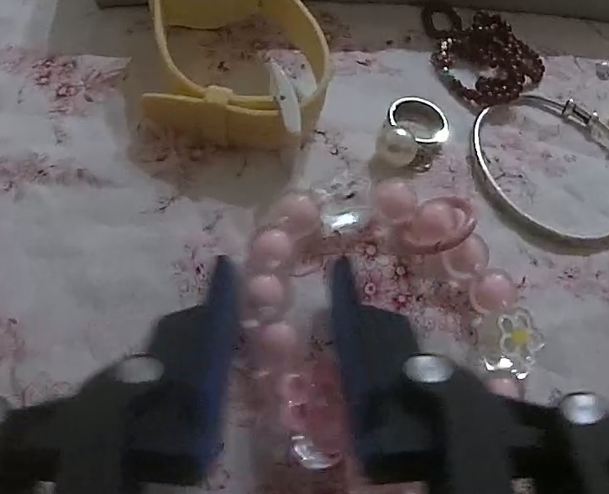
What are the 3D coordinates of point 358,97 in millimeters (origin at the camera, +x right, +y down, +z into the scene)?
(19, -52, 177)

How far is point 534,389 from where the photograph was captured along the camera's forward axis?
12.8cm

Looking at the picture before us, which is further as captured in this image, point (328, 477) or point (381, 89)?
point (381, 89)

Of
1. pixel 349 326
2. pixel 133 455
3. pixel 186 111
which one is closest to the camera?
pixel 133 455

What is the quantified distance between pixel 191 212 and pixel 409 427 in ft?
0.298

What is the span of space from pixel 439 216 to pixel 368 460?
0.083m

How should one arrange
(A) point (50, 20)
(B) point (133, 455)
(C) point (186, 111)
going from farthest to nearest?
1. (A) point (50, 20)
2. (C) point (186, 111)
3. (B) point (133, 455)

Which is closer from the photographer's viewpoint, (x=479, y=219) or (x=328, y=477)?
(x=328, y=477)

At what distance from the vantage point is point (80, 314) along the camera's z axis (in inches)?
4.82

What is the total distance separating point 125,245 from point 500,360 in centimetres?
10.5

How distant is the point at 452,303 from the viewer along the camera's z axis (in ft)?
0.458

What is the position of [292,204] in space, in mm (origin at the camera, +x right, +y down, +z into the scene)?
(-3, -12, 140)

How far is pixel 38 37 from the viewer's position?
0.566ft

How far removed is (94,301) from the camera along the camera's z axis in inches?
4.92

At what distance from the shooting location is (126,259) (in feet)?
0.435

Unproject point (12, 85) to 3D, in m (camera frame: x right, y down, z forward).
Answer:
(-0.106, -0.054, 0.158)

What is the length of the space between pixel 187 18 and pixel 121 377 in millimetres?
142

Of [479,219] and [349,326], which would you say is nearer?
[349,326]

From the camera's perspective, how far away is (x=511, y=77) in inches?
7.53

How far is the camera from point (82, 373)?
11.5 cm

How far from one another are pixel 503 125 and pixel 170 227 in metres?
0.125

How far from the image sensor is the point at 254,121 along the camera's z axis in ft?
0.464
